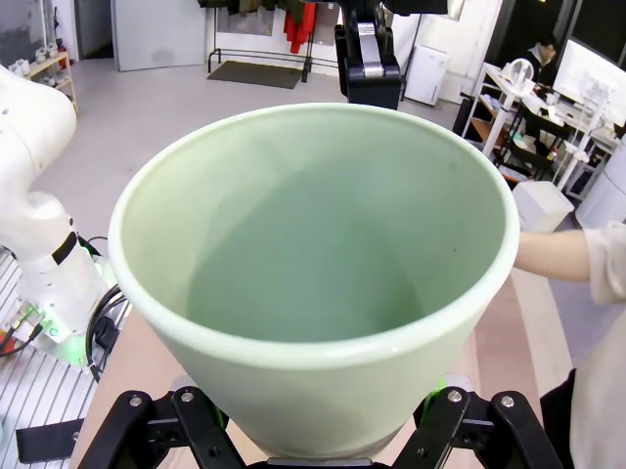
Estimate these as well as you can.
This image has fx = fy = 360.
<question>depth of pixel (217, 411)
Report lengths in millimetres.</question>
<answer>89 mm.</answer>
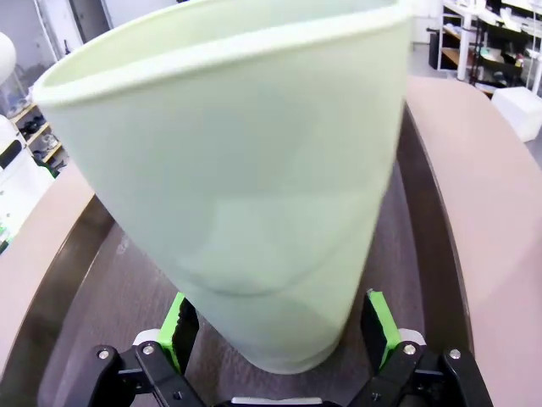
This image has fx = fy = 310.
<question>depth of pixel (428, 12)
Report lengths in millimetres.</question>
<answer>2667 mm.</answer>
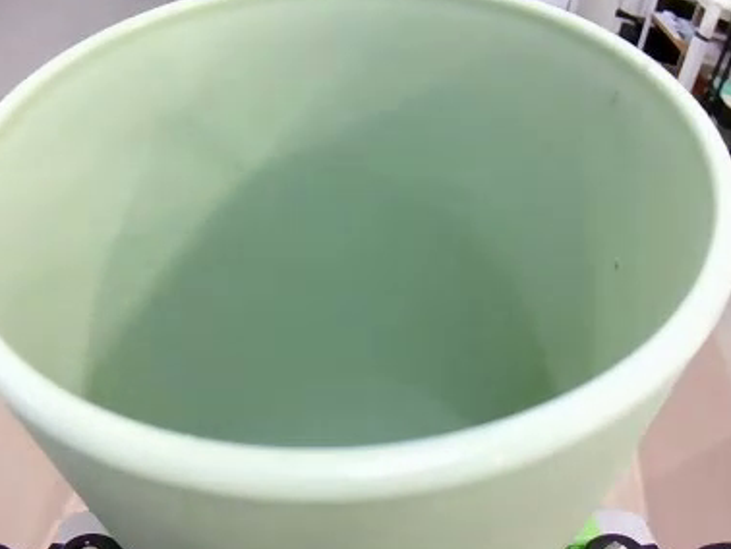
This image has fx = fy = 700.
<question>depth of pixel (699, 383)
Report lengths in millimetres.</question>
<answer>511 mm.</answer>
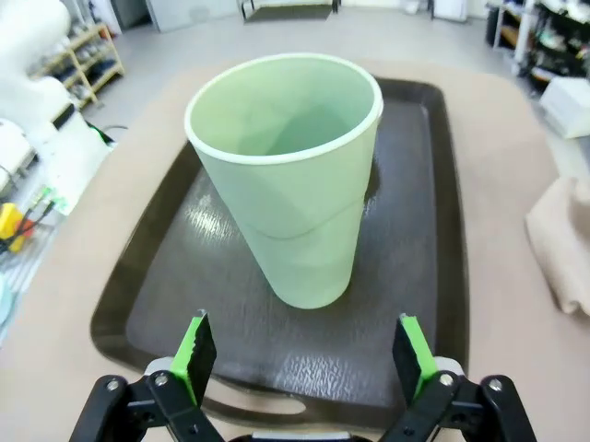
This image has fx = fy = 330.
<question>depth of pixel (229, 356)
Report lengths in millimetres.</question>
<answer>230 mm.</answer>
